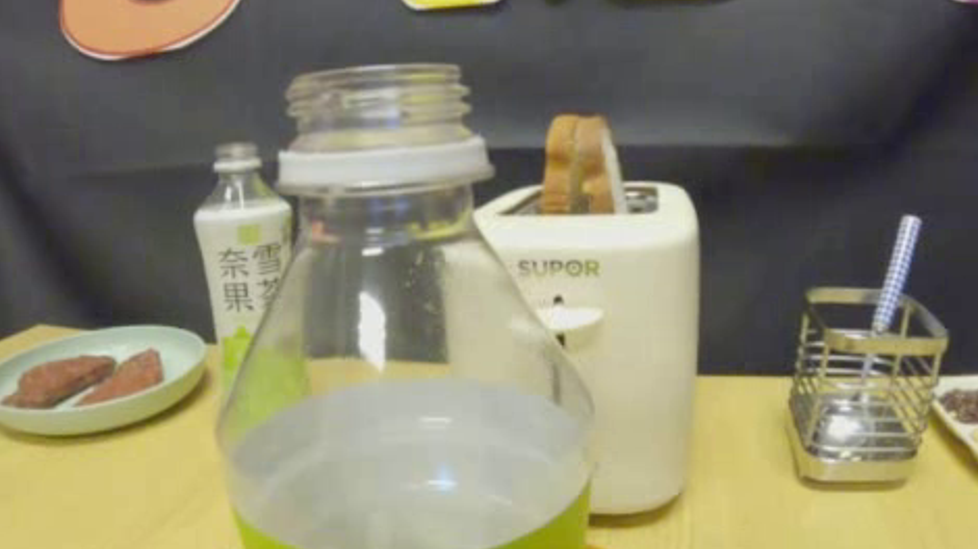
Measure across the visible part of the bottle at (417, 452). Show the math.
True size ≈ 6.2 cm
Edge pixels: (223, 452), (592, 452)
Size in pixels = 592 − 223 = 369 px
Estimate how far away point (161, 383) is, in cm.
48.9
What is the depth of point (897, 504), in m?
0.303
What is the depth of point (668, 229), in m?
0.301
